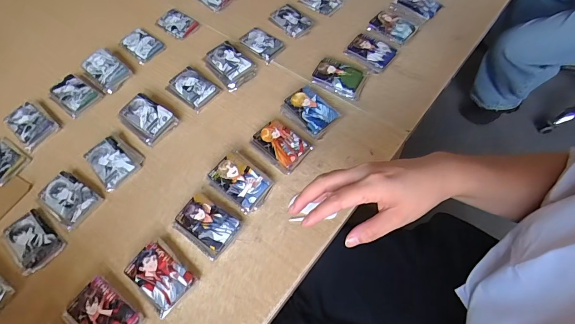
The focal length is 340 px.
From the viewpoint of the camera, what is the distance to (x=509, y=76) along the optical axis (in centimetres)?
127.9

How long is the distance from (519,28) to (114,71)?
1247mm

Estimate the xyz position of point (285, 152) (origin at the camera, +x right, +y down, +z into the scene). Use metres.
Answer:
(-0.004, -0.016, 0.549)

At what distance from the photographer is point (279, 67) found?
68.7 cm

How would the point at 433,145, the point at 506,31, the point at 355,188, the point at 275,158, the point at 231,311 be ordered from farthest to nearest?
the point at 433,145
the point at 506,31
the point at 275,158
the point at 231,311
the point at 355,188

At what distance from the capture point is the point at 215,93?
0.640 meters

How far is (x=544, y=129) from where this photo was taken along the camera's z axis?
1.711m

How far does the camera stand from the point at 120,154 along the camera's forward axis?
0.561 meters

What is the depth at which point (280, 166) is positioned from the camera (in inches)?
21.59

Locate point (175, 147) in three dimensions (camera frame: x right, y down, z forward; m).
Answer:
(-0.195, -0.026, 0.587)

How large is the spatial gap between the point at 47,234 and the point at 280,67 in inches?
19.38

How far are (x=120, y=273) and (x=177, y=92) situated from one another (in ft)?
1.082

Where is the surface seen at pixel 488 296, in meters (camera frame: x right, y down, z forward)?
(0.247, 0.165, 0.416)

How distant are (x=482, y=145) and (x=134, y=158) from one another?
1.752m

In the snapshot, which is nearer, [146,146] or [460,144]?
[146,146]

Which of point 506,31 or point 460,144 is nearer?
point 506,31

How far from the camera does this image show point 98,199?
0.529m

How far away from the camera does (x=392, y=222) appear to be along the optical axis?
0.371m

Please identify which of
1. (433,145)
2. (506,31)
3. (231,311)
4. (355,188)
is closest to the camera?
(355,188)

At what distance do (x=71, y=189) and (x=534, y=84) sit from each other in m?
1.559

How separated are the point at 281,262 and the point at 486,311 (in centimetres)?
26.3

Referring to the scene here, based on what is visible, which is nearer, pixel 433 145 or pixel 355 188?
pixel 355 188

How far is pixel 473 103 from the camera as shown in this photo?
1619 mm
